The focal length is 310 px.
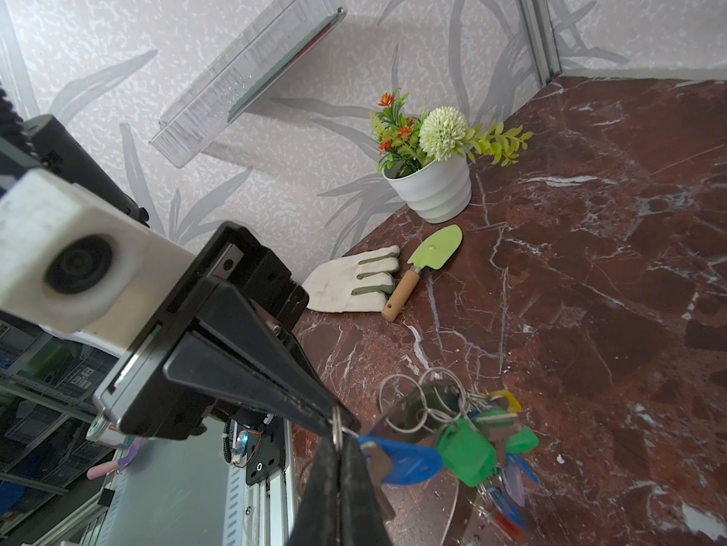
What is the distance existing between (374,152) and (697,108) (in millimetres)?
465

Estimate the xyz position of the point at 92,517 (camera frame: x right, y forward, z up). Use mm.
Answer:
(-593, 609, -498)

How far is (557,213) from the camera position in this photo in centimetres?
43.5

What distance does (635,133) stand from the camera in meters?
0.443

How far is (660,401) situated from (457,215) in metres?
0.342

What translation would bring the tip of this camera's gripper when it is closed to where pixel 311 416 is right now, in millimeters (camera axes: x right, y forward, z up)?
(-10, 23, -1)

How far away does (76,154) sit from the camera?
0.474 ft

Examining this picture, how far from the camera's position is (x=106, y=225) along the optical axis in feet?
0.260

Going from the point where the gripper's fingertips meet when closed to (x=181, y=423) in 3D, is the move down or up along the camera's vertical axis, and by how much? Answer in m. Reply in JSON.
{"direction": "down", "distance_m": 0.020}

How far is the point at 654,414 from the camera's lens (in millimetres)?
267

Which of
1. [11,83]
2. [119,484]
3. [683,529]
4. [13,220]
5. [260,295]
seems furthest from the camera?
[119,484]

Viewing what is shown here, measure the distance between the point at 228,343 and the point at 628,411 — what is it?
0.323 metres

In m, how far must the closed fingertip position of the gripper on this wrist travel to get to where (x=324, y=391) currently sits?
0.030

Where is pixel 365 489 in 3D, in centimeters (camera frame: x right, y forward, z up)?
(0.0, 7.0, -4.6)

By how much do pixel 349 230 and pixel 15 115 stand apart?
0.679 m

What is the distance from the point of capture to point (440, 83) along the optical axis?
25.34 inches

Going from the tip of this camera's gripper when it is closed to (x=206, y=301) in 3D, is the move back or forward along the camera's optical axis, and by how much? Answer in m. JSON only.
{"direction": "forward", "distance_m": 0.038}

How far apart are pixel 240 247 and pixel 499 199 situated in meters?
0.459

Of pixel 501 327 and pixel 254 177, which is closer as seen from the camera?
pixel 501 327

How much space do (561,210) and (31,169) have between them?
0.502 meters

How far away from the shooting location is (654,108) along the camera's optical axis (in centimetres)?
45.1

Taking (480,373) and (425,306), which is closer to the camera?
(480,373)

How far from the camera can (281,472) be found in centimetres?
42.2

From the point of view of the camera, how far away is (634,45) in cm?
52.2

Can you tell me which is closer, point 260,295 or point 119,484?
point 260,295

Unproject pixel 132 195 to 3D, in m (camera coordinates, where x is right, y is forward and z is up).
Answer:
(-0.471, 0.582, 0.147)

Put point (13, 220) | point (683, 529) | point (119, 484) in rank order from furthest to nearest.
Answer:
point (119, 484) → point (683, 529) → point (13, 220)
